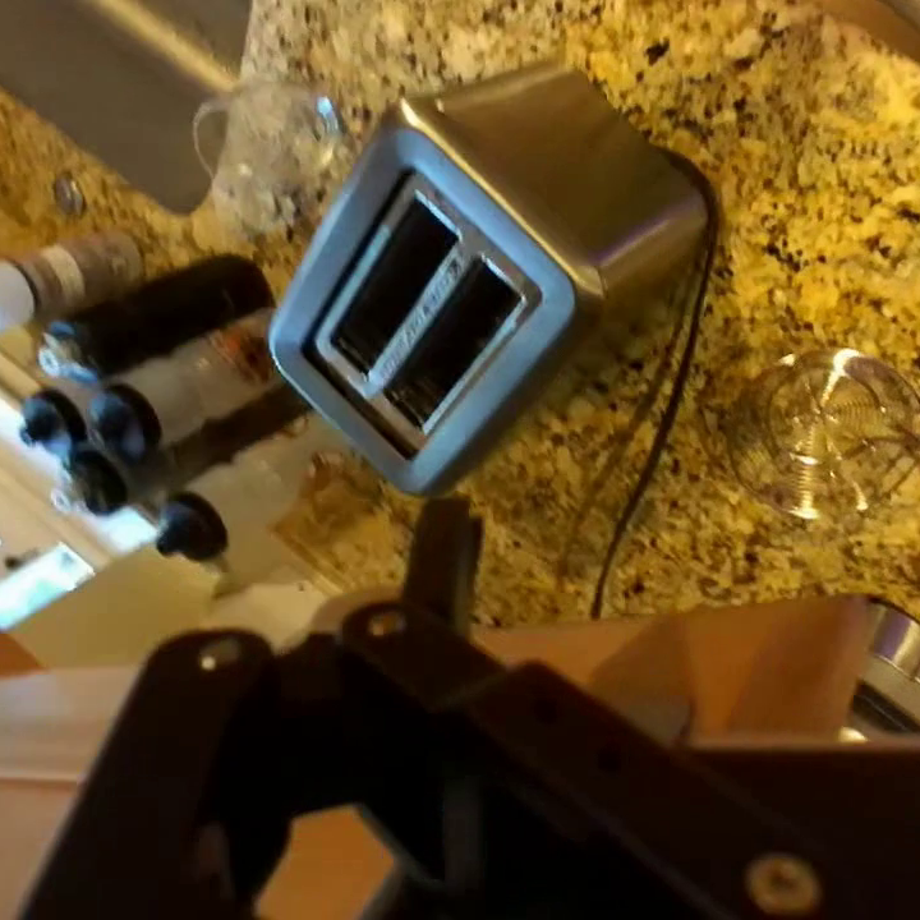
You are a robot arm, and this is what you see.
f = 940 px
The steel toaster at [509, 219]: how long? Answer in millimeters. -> Approximately 315 millimeters.
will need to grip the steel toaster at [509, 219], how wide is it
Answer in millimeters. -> Approximately 181 millimeters.
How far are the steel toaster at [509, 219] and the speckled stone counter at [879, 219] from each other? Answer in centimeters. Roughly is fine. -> Approximately 27 centimeters.
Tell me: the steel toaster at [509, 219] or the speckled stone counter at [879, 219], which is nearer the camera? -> The steel toaster.
